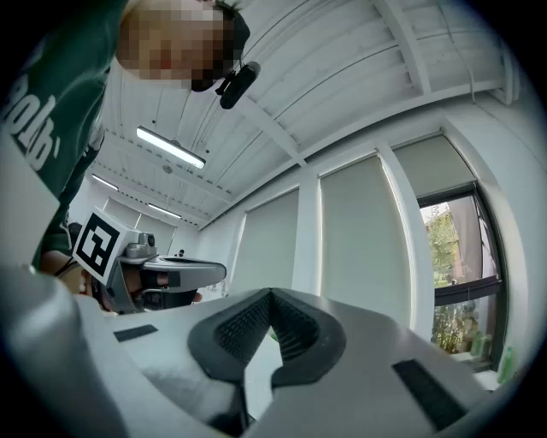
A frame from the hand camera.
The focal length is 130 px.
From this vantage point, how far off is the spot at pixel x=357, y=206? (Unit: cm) 110.1
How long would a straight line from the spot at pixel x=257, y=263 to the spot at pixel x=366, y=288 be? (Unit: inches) 55.8
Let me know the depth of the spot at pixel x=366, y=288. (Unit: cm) 80.2
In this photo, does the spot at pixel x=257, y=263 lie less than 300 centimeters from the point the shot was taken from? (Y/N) Y
